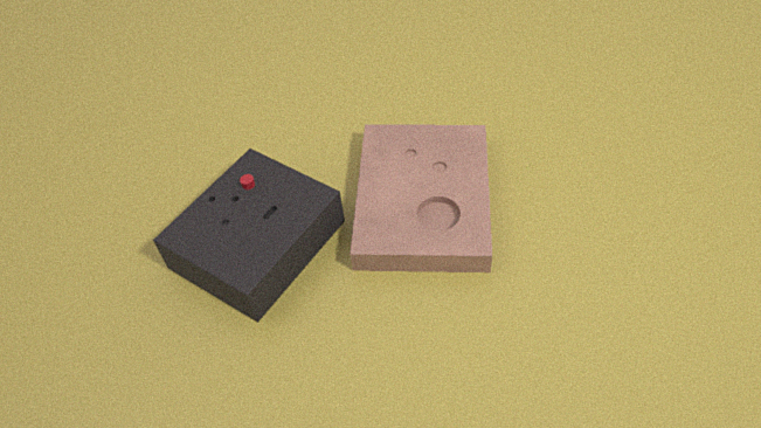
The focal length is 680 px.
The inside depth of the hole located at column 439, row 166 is 0.3 centimetres.
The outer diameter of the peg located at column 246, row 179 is 1.2 centimetres.
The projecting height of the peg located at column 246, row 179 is 0.8 centimetres.
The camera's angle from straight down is 39°.
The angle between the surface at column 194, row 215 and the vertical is 90°.
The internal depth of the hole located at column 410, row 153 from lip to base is 0.3 centimetres.
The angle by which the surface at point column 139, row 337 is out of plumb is 90°.
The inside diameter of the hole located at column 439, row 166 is 1.4 centimetres.
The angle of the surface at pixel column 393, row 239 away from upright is 90°.
